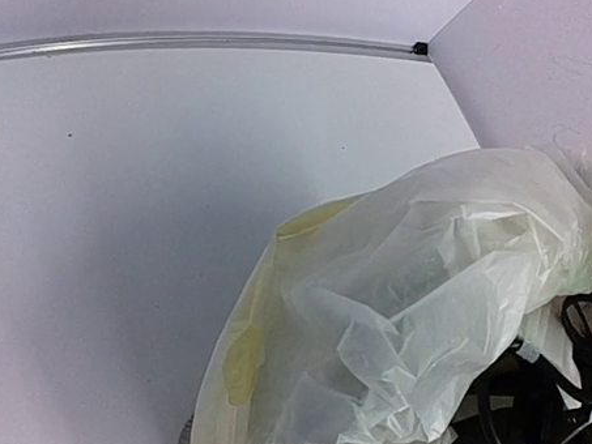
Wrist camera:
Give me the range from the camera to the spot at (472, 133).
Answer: around 28 inches
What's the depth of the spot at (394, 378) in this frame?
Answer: around 4 inches
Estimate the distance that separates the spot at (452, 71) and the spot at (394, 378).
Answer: around 31 inches
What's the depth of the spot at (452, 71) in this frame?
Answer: around 30 inches
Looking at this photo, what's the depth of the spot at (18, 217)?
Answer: around 13 inches
